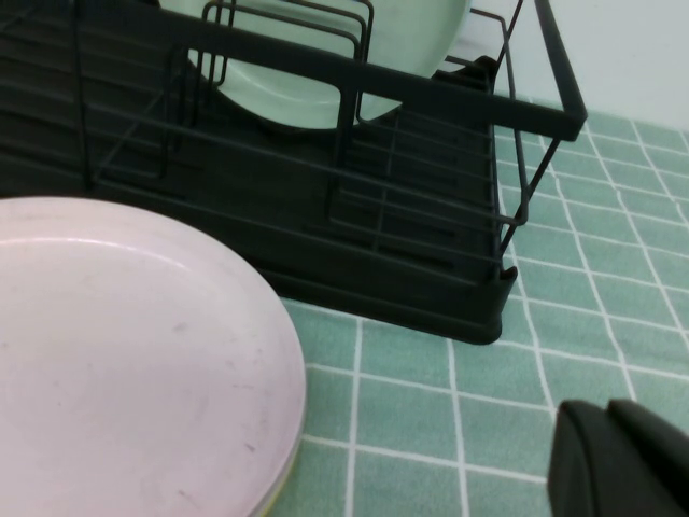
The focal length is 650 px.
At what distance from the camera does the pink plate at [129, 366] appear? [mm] About 279 mm.
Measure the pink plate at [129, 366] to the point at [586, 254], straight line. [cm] About 30.5 cm.
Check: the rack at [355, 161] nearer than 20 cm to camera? No.
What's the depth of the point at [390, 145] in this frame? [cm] About 45.2 cm.
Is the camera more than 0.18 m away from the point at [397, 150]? Yes.
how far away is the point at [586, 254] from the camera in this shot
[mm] About 438 mm.
